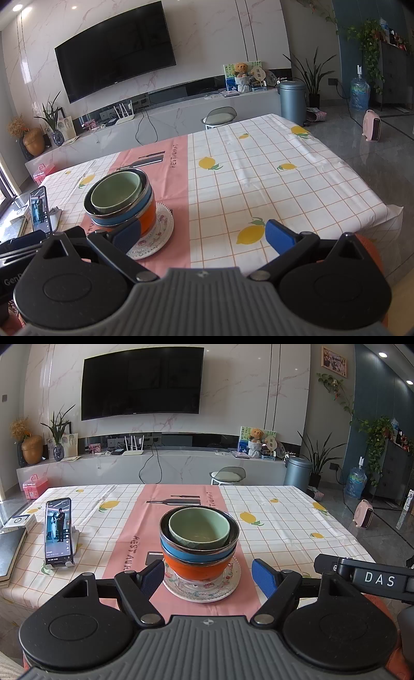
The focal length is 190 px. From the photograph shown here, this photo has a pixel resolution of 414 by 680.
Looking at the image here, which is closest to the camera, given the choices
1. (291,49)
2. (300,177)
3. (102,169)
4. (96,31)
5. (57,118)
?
(300,177)

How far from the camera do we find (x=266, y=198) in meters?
0.368

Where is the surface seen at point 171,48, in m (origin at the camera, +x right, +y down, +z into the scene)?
(-0.280, -1.095, 1.417)

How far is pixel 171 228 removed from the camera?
33.1cm

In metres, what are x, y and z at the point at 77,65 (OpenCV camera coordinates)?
(-1.225, -1.057, 1.365)

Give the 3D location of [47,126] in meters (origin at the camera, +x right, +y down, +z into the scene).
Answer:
(-1.857, -0.562, 1.689)

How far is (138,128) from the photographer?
5.374 feet

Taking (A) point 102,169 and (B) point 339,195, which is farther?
(A) point 102,169

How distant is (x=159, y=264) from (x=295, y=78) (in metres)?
2.052

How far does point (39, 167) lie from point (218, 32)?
2349mm

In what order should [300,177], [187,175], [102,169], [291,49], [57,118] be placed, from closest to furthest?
[300,177] → [187,175] → [102,169] → [291,49] → [57,118]

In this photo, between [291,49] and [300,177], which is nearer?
[300,177]

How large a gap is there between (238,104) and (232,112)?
27.7 cm

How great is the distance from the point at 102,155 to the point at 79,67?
0.948 metres

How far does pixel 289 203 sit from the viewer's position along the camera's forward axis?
1.118ft

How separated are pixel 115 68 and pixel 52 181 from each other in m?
1.289

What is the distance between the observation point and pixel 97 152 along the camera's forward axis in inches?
67.85

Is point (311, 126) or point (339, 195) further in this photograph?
point (311, 126)

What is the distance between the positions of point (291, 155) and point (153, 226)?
377 millimetres

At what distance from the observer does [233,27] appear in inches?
55.42

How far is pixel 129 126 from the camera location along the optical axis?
1624 millimetres

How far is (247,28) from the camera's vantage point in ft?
4.630

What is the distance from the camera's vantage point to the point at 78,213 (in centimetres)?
44.1
